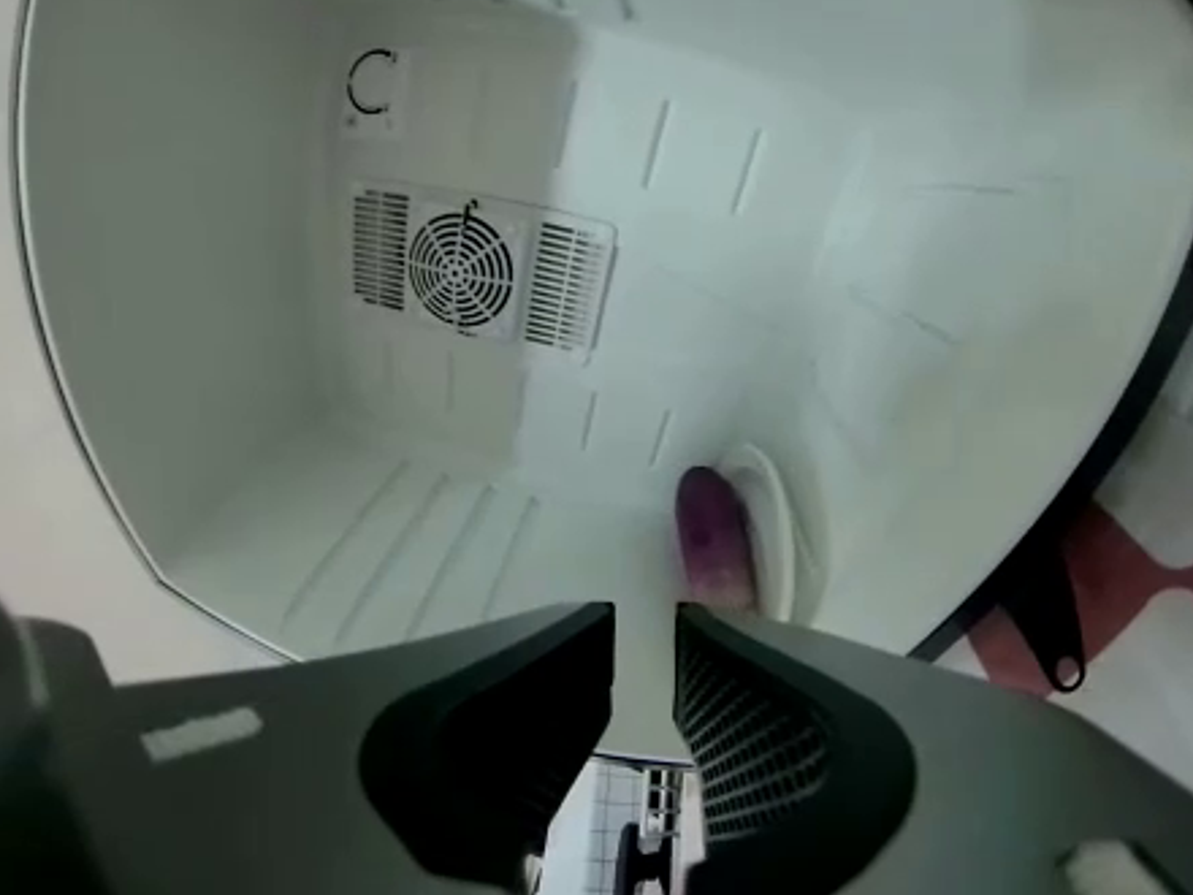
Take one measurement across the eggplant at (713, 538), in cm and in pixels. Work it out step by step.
Physical size ~ 5.1 cm
Opposite edges: (678, 543), (748, 535)
Size in the image = sqrt((748 - 678)**2 + (543 - 535)**2) = 70 px
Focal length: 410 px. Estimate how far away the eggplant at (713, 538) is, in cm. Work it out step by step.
Distance from the camera = focal length * physical size / size in the image = 410 * 5.1 / 70 = 29.9 cm
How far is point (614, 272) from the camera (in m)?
0.276
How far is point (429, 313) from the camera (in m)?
0.293
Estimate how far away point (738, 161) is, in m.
0.233
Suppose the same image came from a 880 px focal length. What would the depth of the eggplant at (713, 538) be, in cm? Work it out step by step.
Distance from the camera = focal length * physical size / size in the image = 880 * 5.1 / 70 = 64.1 cm
